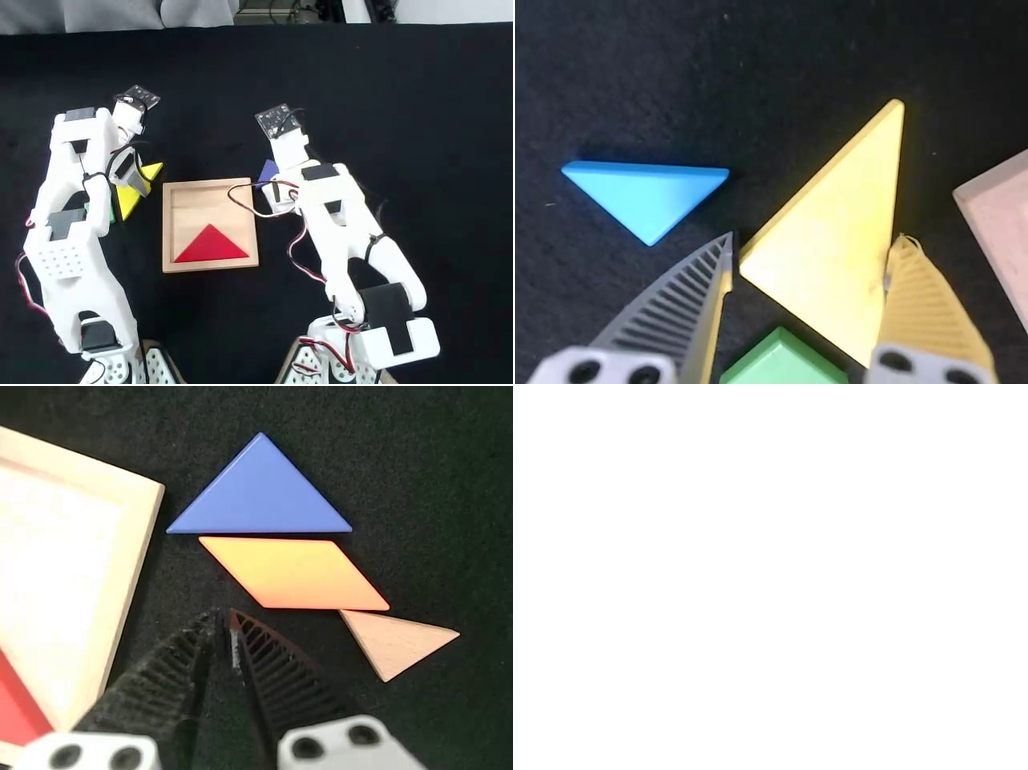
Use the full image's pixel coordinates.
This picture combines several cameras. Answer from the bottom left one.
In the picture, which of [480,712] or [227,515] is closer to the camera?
[227,515]

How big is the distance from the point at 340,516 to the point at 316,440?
3.0 cm

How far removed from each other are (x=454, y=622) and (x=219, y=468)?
113mm

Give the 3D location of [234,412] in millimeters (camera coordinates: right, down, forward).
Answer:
(-6, -58, 133)

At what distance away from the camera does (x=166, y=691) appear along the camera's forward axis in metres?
0.091

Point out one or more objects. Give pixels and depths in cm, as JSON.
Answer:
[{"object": "tan triangle", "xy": [397, 640], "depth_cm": 14.2}, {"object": "dark blue triangle", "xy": [261, 494], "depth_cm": 13.0}, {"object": "orange parallelogram", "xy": [293, 574], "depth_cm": 13.4}]

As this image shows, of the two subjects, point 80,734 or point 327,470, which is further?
point 327,470

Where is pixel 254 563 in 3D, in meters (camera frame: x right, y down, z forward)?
(0.001, -0.003, 0.133)

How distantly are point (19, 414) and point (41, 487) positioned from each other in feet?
0.088

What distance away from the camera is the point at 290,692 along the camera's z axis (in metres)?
0.092

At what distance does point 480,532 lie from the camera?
145mm

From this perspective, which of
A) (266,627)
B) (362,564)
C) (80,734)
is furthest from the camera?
(362,564)

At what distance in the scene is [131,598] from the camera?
0.141 m

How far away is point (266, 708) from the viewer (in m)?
0.087

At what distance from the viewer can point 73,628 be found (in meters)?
0.141

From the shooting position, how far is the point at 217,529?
13.2cm

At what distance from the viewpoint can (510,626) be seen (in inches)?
5.96

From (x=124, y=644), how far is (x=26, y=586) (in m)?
0.042
